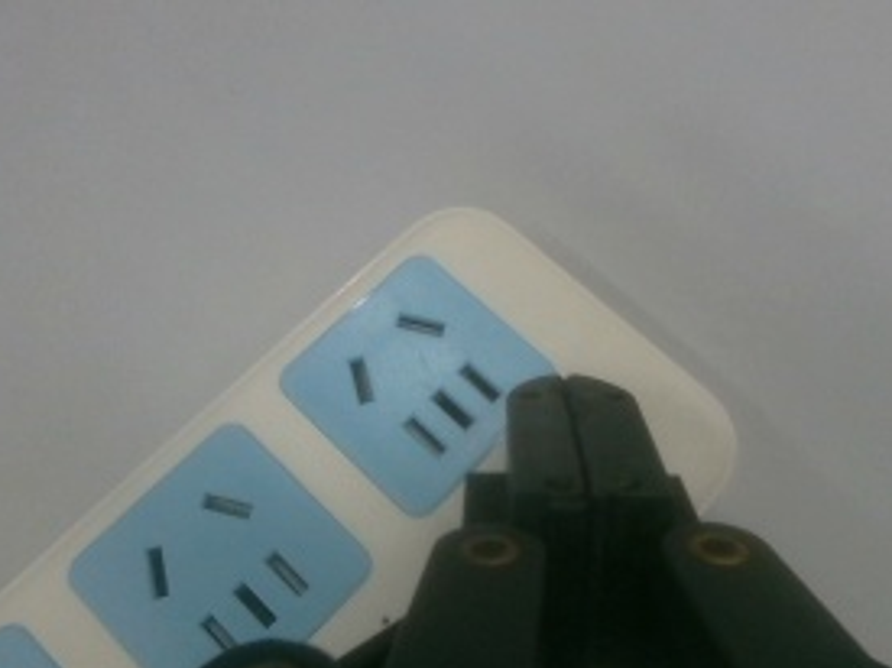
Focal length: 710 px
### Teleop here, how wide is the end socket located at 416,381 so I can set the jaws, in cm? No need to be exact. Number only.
3

